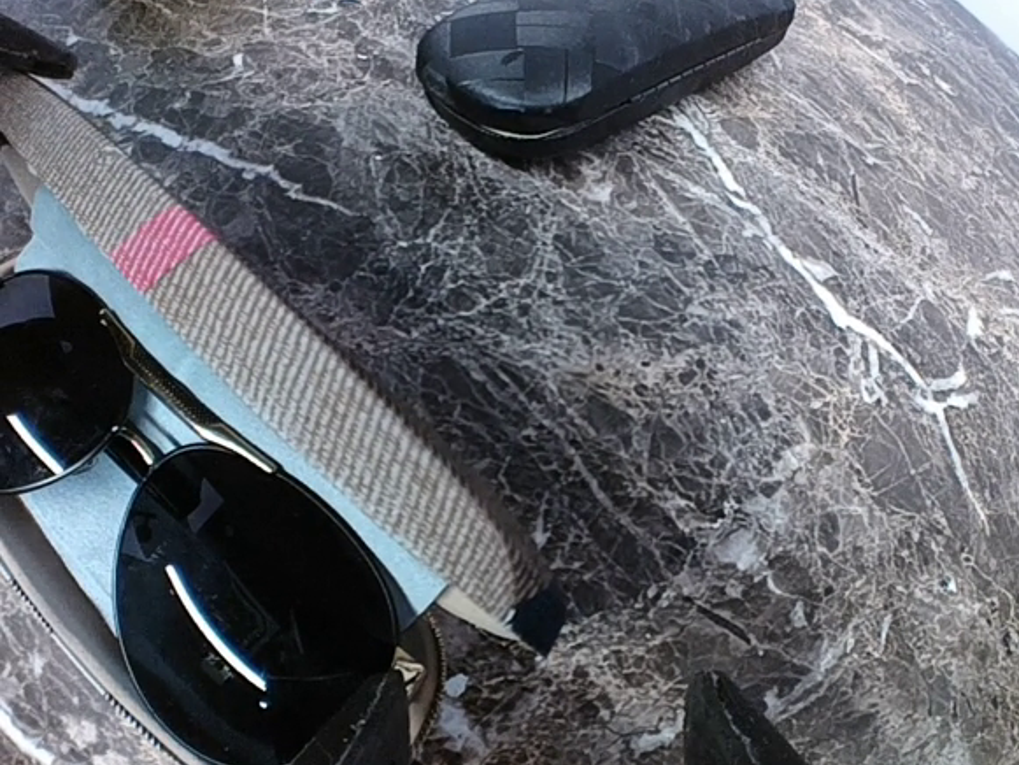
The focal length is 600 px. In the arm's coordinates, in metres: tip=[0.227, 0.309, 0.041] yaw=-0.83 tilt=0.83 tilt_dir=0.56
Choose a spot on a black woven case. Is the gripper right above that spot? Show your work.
Black woven case: at (555, 62)
Where the gripper would land: (520, 684)
Offset right in the image ~ 0.002 m
Offset up in the image ~ 0.151 m
Image right, in the arm's axes = (cos(yaw), sin(yaw)) = (cos(-0.83), sin(-0.83)) = (0.675, -0.738)
Image up, in the arm's axes = (-sin(yaw), cos(yaw)) = (0.738, 0.675)
Move = offset right * image right + offset up * image up = 0.002 * (0.675, -0.738) + 0.151 * (0.738, 0.675) = (0.113, 0.100) m
Goal = tip + move = (0.227, 0.309) + (0.113, 0.100) = (0.340, 0.409) m
Distance to move = sqrt(0.113**2 + 0.100**2) = 0.151 m
Lined up (within 0.02 m)? 0.151 >= 0.02, so no
